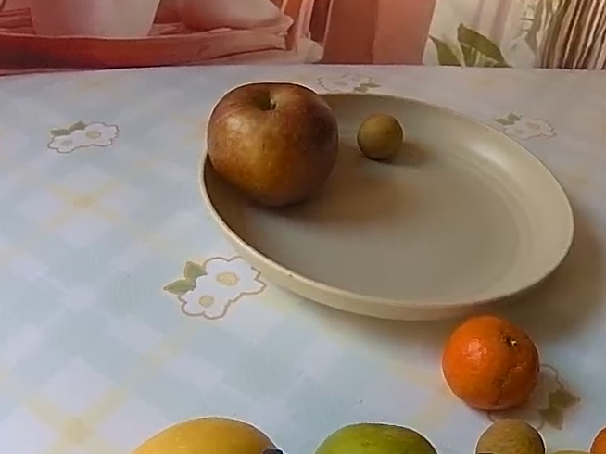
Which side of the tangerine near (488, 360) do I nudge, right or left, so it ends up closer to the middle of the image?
right
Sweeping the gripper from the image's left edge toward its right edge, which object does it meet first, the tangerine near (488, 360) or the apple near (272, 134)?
the apple
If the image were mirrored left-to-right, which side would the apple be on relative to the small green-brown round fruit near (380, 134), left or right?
right
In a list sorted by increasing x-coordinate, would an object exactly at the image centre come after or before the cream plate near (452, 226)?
before
